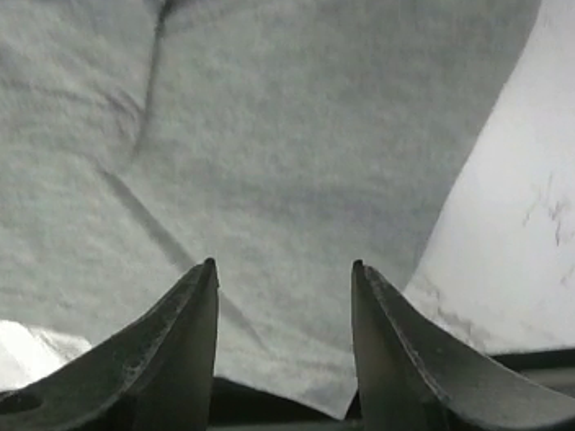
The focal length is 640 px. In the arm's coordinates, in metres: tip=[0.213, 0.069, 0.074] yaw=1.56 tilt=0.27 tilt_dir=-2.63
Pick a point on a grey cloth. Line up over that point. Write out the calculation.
Grey cloth: pixel (154, 33)
Going straight down, the gripper lands at: (310, 137)
Gap right in the picture ≈ -0.044 m
Gap up in the picture ≈ 0.034 m
Picture right, in the arm's axes = (cos(yaw), sin(yaw)) = (cos(1.56), sin(1.56)) = (0.011, 1.000)
Picture up, in the arm's axes = (-sin(yaw), cos(yaw)) = (-1.000, 0.011)
Move = gap right × picture right + gap up × picture up = -0.044 × (0.011, 1.000) + 0.034 × (-1.000, 0.011) = (-0.034, -0.044) m
New position = tip + move = (0.213, 0.069) + (-0.034, -0.044) = (0.179, 0.025) m
Length of the move = √((-0.034)² + (-0.044)²) = 0.056 m
Lined up before moving (within 0.02 m)? 0.056 ≥ 0.02, so no
